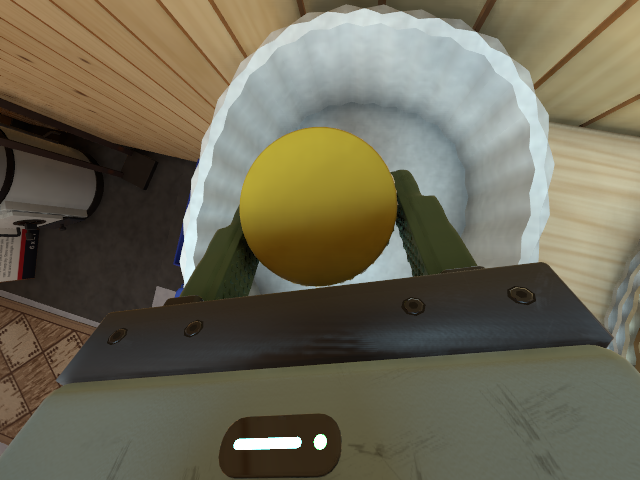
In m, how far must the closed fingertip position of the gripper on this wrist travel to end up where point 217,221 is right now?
0.14

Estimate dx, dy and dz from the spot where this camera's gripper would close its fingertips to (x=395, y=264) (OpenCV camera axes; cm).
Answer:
(8.0, 4.9, 15.6)

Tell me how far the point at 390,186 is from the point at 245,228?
0.195ft

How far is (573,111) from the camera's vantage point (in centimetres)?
27.5

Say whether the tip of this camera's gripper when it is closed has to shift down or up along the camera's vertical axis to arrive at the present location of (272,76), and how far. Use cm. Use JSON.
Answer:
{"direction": "up", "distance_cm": 11.1}

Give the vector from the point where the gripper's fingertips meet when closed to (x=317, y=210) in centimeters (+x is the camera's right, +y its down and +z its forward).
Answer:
(-0.4, 1.0, -4.2)

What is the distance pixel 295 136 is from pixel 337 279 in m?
0.06

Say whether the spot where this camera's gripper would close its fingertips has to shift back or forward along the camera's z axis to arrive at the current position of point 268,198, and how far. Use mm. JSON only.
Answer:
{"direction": "back", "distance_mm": 39}

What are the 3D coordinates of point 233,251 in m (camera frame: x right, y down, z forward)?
(-0.035, 0.005, 0.112)

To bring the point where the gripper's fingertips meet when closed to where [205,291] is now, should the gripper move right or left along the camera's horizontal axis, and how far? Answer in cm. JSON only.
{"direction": "left", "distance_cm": 4.2}

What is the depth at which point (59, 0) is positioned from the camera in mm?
305

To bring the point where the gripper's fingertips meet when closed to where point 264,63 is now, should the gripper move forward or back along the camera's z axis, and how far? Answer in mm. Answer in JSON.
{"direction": "forward", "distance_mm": 59}

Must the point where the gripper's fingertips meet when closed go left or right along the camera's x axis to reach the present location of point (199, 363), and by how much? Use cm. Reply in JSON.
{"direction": "left", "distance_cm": 2.8}

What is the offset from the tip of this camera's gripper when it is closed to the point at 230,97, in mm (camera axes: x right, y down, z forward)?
(-71, -86, 61)

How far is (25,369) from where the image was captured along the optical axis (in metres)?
1.45

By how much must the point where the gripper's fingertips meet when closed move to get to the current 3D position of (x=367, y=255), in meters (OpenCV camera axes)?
(0.015, 0.028, -0.045)

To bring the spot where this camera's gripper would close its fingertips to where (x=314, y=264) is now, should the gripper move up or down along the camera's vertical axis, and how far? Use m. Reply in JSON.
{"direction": "down", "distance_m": 0.031}

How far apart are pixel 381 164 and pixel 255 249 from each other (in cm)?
5.9

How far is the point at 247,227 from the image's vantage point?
114 mm

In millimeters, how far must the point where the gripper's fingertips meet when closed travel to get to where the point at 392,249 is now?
177
